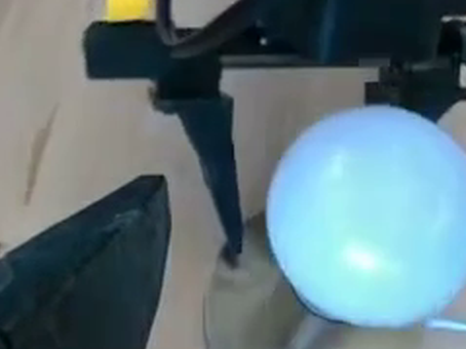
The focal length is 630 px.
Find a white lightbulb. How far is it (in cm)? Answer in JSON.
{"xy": [377, 192], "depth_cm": 14.9}
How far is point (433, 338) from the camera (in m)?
0.294
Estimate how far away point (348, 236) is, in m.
0.147
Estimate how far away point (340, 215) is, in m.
0.148
